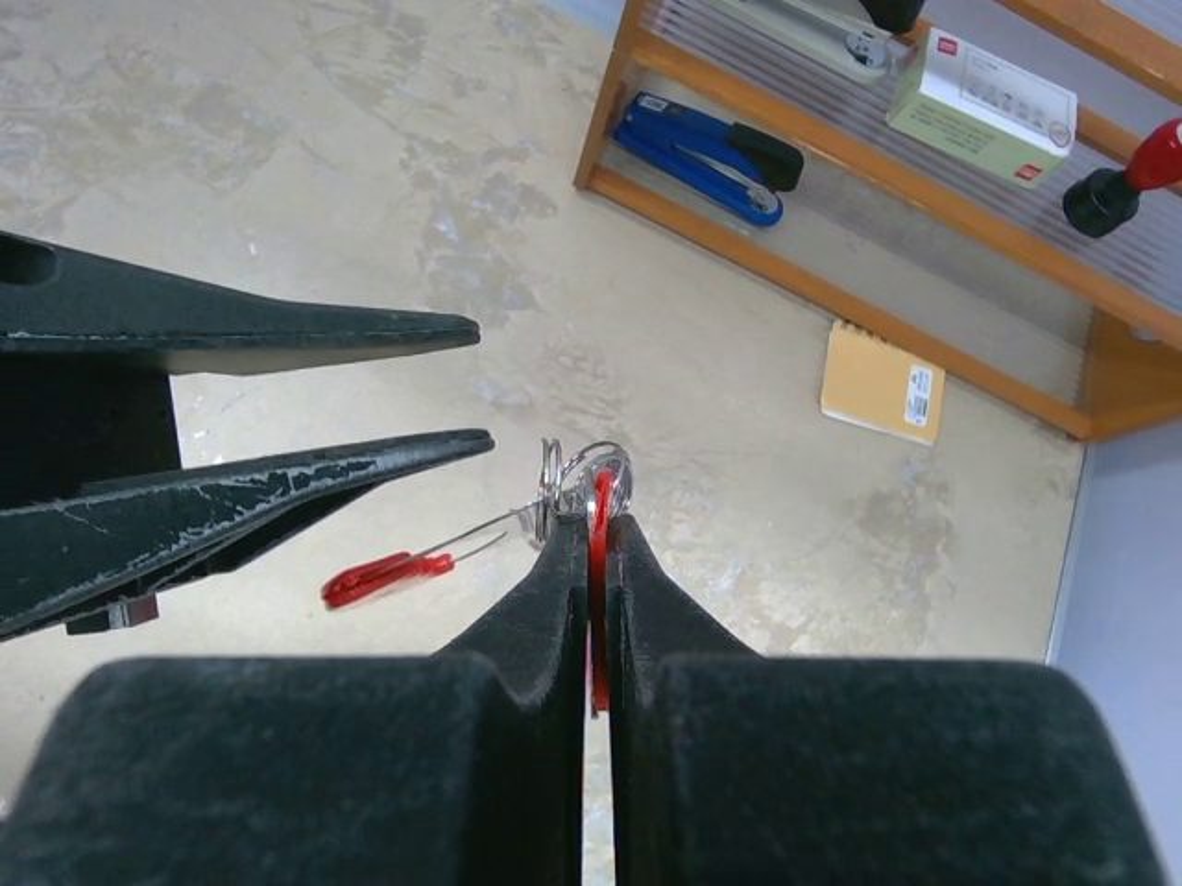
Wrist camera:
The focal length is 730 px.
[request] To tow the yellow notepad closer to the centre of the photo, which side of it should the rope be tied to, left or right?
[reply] left
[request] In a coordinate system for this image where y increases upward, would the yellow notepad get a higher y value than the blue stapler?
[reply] no
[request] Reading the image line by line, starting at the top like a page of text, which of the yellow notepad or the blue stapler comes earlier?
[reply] the blue stapler
